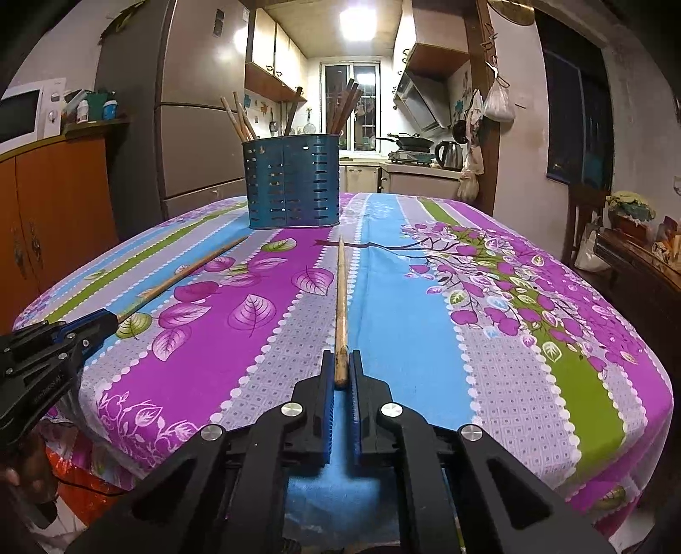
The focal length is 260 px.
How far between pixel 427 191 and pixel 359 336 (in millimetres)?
1585

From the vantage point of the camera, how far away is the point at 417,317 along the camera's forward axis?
6.81 inches

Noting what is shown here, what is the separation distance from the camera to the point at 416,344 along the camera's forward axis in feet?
0.490

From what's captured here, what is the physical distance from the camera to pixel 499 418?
9.6 cm

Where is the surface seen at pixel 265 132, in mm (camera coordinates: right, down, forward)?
(-876, -1872, 2609)

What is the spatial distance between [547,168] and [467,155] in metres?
0.527

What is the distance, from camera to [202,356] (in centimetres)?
14.0

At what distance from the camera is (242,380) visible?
0.409 ft

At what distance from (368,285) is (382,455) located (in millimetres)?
162

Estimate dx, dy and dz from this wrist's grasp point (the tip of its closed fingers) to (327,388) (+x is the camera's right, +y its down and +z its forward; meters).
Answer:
(-0.005, 0.001, -0.034)

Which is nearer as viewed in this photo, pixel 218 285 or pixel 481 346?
pixel 481 346

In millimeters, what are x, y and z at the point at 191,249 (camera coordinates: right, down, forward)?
(-209, -59, 325)

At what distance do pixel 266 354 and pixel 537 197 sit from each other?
166.3 centimetres

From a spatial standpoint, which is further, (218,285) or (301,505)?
(218,285)

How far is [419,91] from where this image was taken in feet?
5.322

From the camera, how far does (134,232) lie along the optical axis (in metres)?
0.805

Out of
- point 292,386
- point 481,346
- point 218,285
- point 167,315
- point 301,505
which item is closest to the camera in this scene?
point 301,505

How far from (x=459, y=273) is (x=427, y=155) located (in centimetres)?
204.9

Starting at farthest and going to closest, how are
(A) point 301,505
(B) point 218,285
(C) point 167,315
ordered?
(B) point 218,285 > (C) point 167,315 > (A) point 301,505

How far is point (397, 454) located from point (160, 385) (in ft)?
0.420

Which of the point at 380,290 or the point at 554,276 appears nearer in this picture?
the point at 380,290

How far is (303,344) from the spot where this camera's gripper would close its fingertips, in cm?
3.3

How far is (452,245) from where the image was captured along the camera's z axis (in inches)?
11.96

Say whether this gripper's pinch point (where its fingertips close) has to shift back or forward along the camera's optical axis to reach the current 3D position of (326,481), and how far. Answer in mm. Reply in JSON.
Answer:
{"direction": "back", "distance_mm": 51}

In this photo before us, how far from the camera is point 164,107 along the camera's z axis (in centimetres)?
57.7

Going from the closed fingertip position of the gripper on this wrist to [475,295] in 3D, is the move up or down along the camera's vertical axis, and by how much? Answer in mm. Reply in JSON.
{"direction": "up", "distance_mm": 32}

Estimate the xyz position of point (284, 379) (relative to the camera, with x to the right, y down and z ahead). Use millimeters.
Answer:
(-28, 46, 127)
